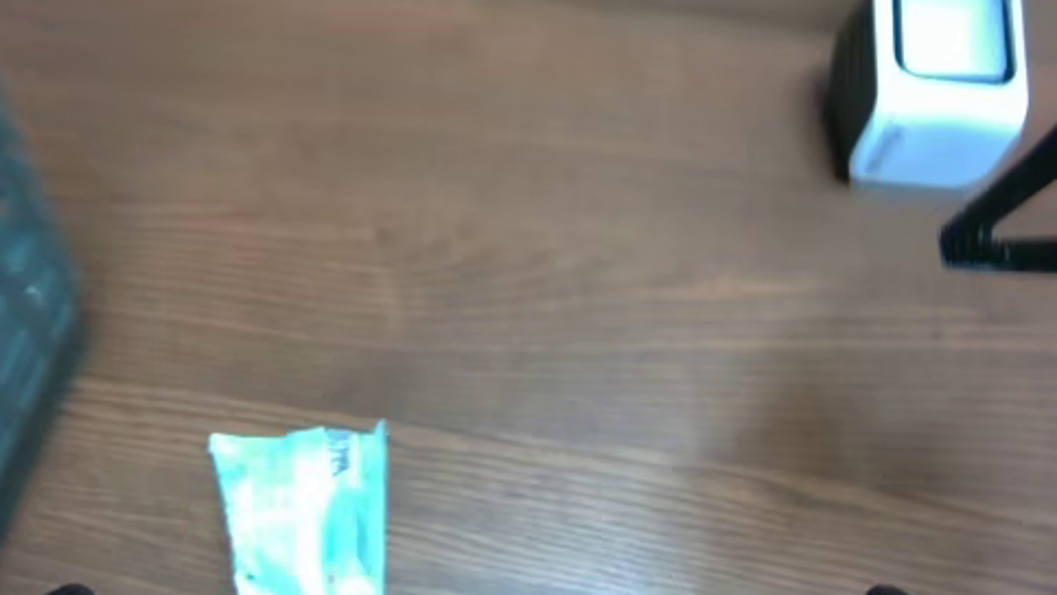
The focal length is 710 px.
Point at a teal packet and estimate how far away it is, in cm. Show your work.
Pixel: (303, 482)
Edge pixels: (234, 575), (384, 558)
Apparent size = sqrt((384 - 234)^2 + (575 - 558)^2) = 151 px
Physical size: about 6.3 cm
Distance from the camera = focal length * physical size / apparent size = 710 * 6.3 / 151 = 29.6 cm
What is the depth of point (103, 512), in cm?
32.4
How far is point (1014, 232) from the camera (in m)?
0.44
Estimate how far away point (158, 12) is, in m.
0.51
